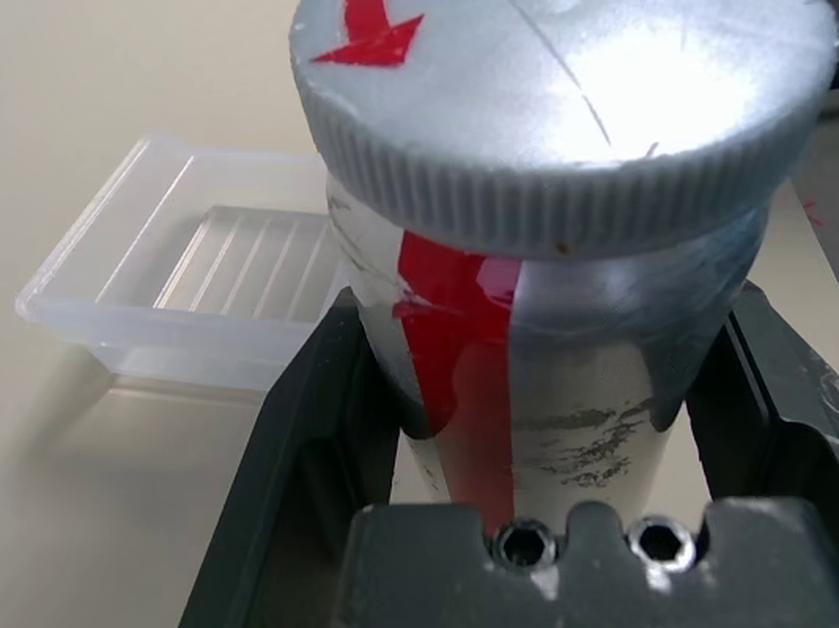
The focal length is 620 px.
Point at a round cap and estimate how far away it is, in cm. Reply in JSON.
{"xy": [540, 76], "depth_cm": 6.4}
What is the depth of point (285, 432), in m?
0.087
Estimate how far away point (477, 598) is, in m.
0.062
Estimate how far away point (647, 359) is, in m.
0.081
